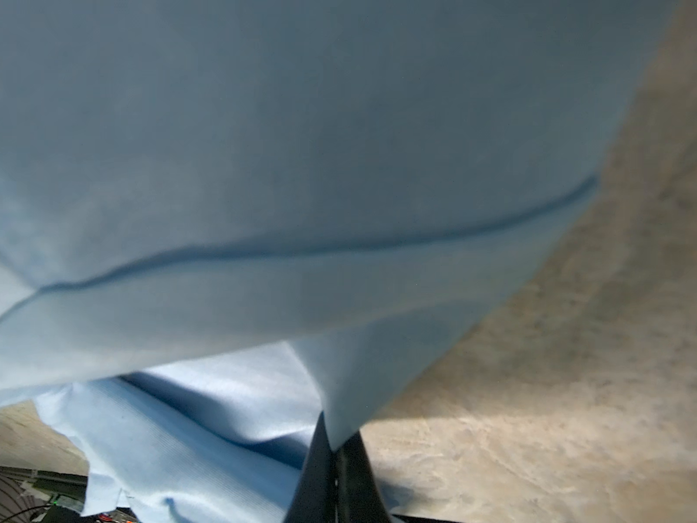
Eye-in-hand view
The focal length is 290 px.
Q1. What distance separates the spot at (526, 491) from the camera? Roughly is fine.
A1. Approx. 10 cm.

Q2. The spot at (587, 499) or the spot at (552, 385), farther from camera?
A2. The spot at (587, 499).

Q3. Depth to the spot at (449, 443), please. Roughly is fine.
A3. Approx. 9 cm.

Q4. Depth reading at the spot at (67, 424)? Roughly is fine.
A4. Approx. 11 cm.

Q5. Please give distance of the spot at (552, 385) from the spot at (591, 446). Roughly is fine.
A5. Approx. 3 cm.

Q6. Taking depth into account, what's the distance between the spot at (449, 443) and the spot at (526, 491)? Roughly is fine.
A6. Approx. 4 cm.

